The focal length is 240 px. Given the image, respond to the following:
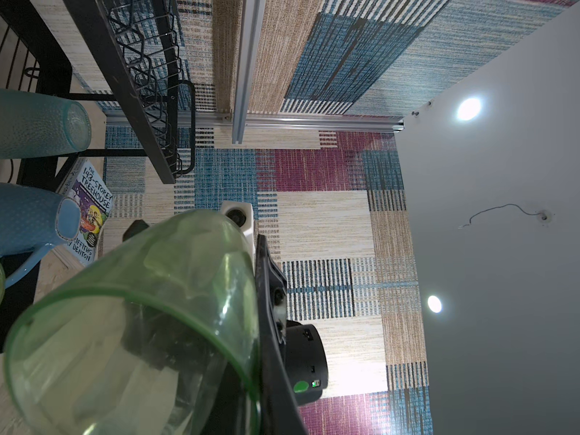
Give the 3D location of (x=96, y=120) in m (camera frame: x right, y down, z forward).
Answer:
(-0.492, -0.231, 0.549)

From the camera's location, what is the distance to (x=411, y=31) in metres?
0.51

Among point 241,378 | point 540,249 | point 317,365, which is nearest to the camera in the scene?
point 241,378

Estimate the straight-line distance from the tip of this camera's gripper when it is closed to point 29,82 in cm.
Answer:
53.3

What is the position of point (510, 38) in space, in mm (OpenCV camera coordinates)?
(439, -339, 554)

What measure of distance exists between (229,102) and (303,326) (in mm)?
628

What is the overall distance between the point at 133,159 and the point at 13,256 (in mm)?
458

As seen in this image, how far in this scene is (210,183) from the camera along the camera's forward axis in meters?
0.72

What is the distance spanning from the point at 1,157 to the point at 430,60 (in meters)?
0.80

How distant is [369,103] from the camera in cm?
76.4

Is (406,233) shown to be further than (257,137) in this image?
Yes

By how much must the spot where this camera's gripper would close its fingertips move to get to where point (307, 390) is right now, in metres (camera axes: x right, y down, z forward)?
(0.028, 0.102, 0.138)

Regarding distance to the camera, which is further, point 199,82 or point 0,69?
point 199,82

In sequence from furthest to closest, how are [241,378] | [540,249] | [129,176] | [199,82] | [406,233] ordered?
[540,249], [406,233], [129,176], [199,82], [241,378]

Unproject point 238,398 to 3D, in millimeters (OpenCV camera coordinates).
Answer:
(-14, 45, 64)

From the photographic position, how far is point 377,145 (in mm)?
892

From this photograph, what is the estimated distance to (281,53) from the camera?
531mm

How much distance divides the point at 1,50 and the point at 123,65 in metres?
0.35

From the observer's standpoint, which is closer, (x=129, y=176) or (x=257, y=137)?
(x=129, y=176)

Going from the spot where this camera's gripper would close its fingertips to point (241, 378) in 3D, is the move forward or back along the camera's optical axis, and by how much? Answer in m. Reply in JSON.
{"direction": "back", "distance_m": 0.026}

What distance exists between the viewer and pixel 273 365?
3.01 inches

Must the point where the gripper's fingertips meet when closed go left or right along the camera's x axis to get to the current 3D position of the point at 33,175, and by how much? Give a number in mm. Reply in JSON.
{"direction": "left", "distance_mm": 369}

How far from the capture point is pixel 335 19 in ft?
1.52

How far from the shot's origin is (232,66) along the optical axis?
21.75 inches

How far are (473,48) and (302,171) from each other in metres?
0.47

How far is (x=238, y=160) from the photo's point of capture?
756mm

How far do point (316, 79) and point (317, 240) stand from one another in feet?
1.40
